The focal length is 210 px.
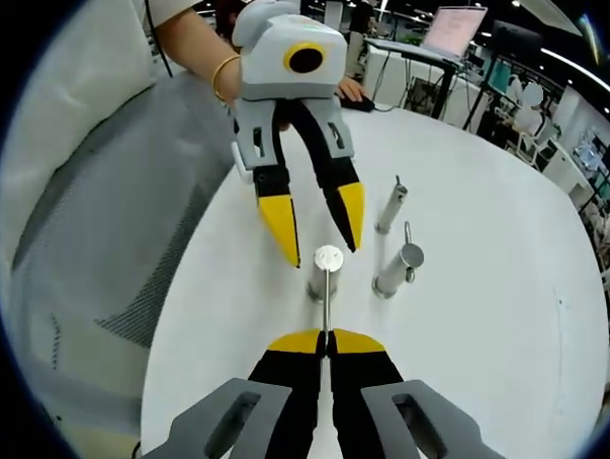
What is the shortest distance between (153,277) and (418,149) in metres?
0.46

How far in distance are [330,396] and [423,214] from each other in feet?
0.75

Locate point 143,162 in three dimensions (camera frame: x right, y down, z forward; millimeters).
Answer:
(-184, -76, 182)

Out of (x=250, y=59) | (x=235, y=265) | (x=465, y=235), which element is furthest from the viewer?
(x=465, y=235)

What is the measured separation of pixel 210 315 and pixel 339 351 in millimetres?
137

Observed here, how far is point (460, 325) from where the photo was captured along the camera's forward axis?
15.9cm

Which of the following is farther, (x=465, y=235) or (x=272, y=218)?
(x=465, y=235)

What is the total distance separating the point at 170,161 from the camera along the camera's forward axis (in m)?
0.21

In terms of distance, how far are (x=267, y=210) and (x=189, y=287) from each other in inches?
4.96

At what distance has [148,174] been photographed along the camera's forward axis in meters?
0.19

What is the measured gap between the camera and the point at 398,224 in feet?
0.76

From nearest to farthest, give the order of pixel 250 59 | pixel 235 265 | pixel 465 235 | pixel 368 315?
pixel 250 59
pixel 368 315
pixel 235 265
pixel 465 235

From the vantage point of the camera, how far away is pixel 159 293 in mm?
219

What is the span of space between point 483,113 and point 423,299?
84.83 inches

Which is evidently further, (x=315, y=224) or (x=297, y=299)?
(x=315, y=224)

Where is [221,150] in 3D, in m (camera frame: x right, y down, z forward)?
(-0.124, -0.116, 0.283)

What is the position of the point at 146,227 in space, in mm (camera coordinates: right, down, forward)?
(-186, -4, 199)

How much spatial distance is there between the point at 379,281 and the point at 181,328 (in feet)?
0.62

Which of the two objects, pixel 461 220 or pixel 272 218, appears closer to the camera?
pixel 272 218

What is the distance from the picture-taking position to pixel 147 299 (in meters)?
0.20

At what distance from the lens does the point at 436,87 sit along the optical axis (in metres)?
1.39

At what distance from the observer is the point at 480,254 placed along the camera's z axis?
0.21 meters

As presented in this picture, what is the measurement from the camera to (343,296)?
7.21 inches
